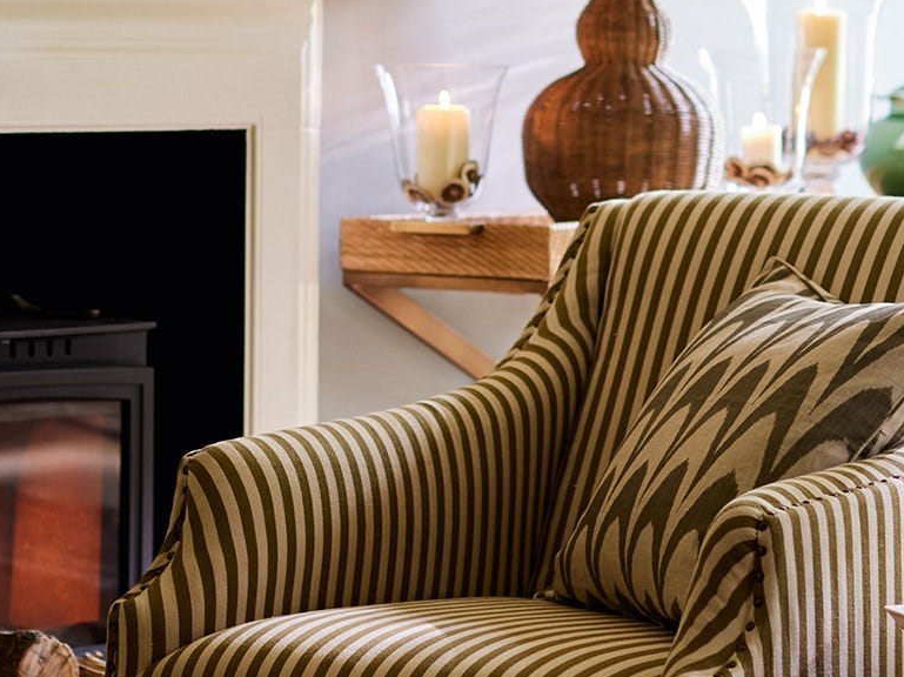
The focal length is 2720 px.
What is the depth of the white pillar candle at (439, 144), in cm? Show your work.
Endpoints: (441, 92), (441, 192)
Actual size ≈ 14.5 cm
Apparent size = 192 - 92 = 100 px
Distance = focal length * actual size / apparent size = 2720 * 14.5 / 100 = 394.4 cm
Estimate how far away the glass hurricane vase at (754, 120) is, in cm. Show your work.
Endpoints: (752, 55), (753, 189)
Actual size ≈ 21.5 cm
Apparent size = sqrt((753 - 752)^2 + (189 - 55)^2) = 134 px
Distance = focal length * actual size / apparent size = 2720 * 21.5 / 134 = 436.4 cm
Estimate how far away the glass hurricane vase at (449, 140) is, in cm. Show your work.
Endpoints: (440, 64), (440, 217)
Actual size ≈ 22.4 cm
Apparent size = 217 - 64 = 153 px
Distance = focal length * actual size / apparent size = 2720 * 22.4 / 153 = 398.2 cm
